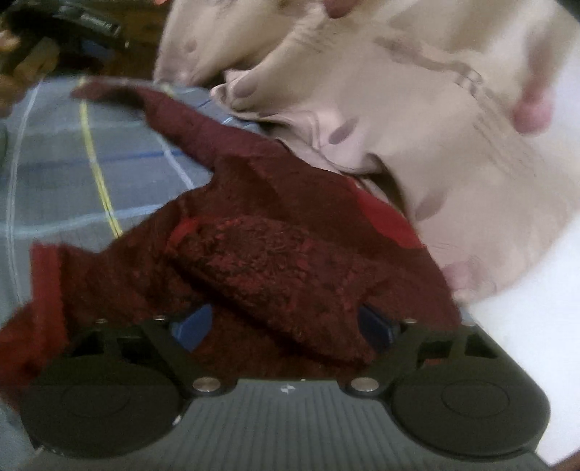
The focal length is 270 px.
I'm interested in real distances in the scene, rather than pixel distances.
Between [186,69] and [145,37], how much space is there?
0.255 metres

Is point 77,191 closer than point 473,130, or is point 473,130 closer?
point 77,191

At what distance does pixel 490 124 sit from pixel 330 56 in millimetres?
347

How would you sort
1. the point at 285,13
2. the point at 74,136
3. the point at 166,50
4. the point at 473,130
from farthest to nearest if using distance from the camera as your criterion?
the point at 166,50 > the point at 285,13 > the point at 473,130 > the point at 74,136

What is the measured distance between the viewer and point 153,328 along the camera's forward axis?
8.0cm

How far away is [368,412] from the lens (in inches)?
1.79

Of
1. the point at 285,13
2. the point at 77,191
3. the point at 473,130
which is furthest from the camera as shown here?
the point at 285,13

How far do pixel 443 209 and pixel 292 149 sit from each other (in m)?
0.301

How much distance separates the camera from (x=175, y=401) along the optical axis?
0.047m

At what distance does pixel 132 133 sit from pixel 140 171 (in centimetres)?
9.6

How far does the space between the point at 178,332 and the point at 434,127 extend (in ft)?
1.367

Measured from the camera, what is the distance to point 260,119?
50.8 centimetres

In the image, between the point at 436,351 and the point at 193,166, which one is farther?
the point at 193,166

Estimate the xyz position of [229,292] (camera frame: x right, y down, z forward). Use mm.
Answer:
(-36, 33, 165)

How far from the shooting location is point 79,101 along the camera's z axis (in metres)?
0.307

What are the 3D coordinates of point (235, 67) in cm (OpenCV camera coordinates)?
(-14.3, -49.1, 64.0)

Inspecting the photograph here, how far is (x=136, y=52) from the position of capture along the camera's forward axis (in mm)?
801

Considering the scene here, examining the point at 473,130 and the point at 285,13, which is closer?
the point at 473,130

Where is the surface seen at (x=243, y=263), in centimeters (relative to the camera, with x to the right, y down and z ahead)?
(-2.8, 1.6, 17.7)

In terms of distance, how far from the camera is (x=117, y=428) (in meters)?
0.035

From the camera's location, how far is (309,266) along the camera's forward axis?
0.210 meters

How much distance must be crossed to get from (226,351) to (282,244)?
0.093 metres

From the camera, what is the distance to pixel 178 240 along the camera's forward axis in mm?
165
